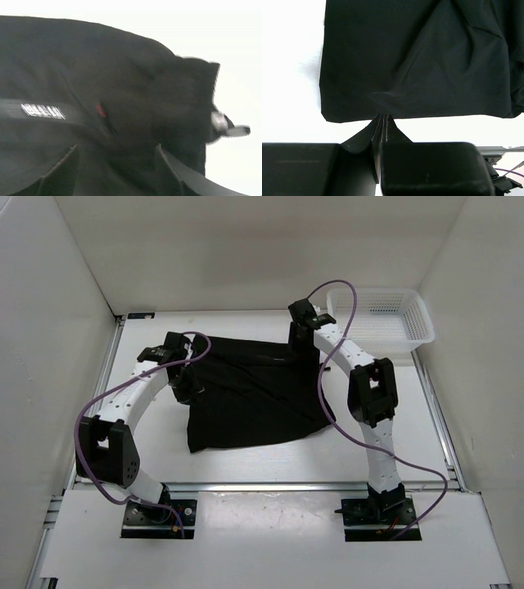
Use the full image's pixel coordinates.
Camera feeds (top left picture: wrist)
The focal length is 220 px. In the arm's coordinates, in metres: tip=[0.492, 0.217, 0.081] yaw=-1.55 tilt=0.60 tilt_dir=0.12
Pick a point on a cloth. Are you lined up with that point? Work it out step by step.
Cloth: at (45, 71)
Spot straight below the gripper: (122, 126)
Error right in the image ≈ -0.070 m
Error up in the image ≈ 0.047 m
Image right, in the arm's axes = (cos(yaw), sin(yaw)) = (cos(-1.55), sin(-1.55)) = (0.021, -1.000)
Image up, in the arm's axes = (-sin(yaw), cos(yaw)) = (1.000, 0.021)
Move = error right × image right + error up × image up = -0.070 × (0.021, -1.000) + 0.047 × (1.000, 0.021) = (0.046, 0.071) m
Goal = tip + move = (0.492, 0.217) + (0.046, 0.071) = (0.538, 0.288) m
Length of the move = √(0.046² + 0.071²) = 0.085 m
Lined up (within 0.02 m)? 0.085 ≥ 0.02, so no
